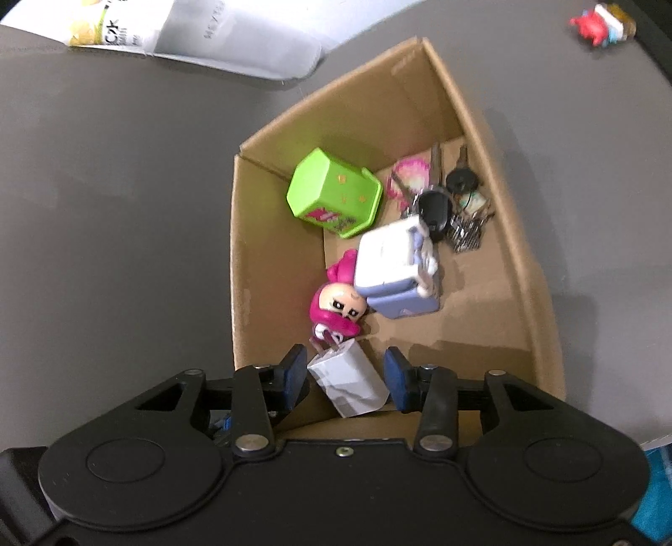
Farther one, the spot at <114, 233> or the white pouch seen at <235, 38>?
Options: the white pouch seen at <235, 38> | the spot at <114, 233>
the white pouch seen at <235, 38>
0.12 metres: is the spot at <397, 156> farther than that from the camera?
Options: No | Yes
Yes
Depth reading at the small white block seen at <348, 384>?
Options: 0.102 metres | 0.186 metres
0.186 metres
